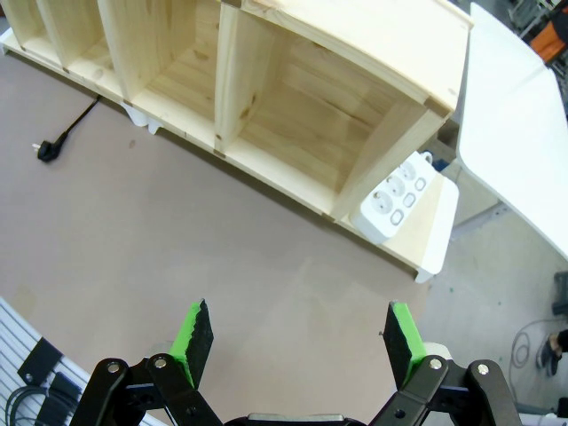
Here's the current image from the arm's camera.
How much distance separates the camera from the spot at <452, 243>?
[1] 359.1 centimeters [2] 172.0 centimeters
[2] 172.0 centimeters
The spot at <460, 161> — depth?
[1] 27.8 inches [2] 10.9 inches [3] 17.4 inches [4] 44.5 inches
[1] 27.8 inches
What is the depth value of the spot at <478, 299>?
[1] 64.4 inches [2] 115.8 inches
[1] 64.4 inches
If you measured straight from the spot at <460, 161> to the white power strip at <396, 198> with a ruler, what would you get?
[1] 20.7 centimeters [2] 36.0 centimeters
[2] 36.0 centimeters
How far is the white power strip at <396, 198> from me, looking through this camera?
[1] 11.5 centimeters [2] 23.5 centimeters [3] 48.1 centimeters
[3] 48.1 centimeters
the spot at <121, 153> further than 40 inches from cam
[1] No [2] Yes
[1] No
